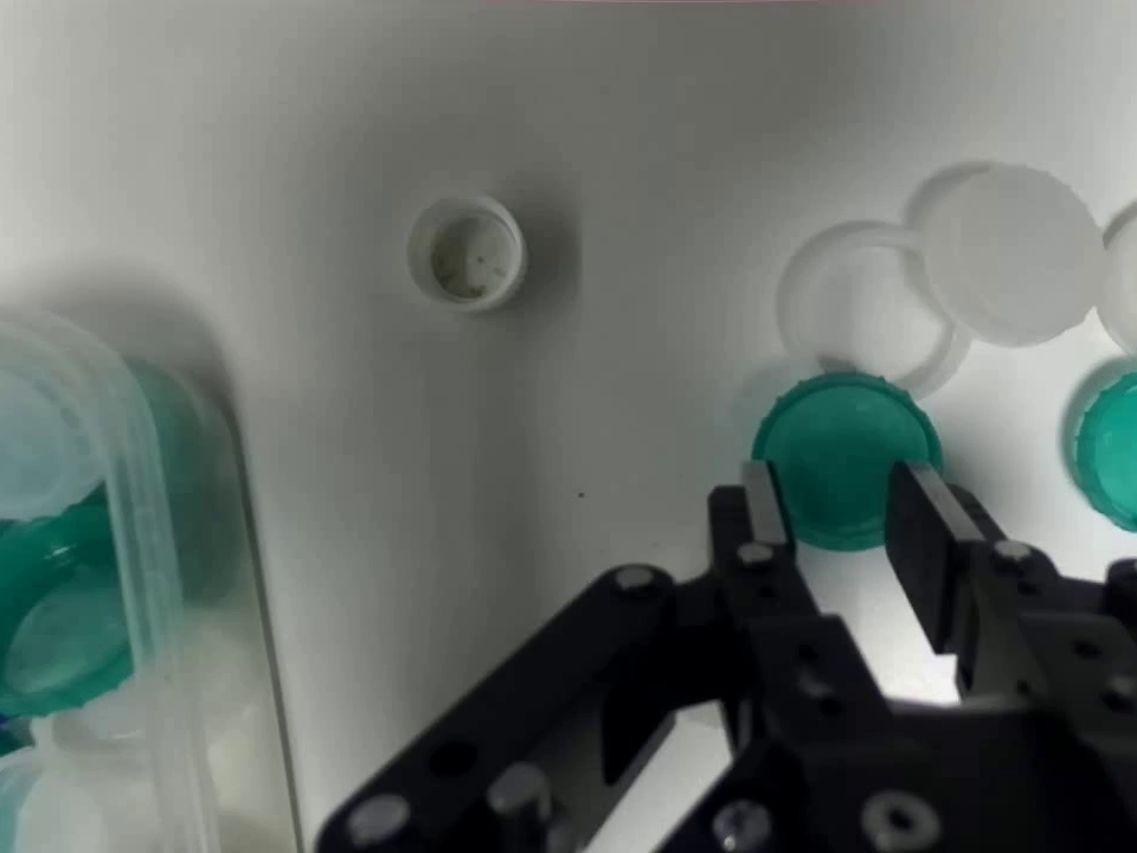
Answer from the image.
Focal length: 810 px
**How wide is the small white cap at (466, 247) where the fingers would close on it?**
2.9 centimeters

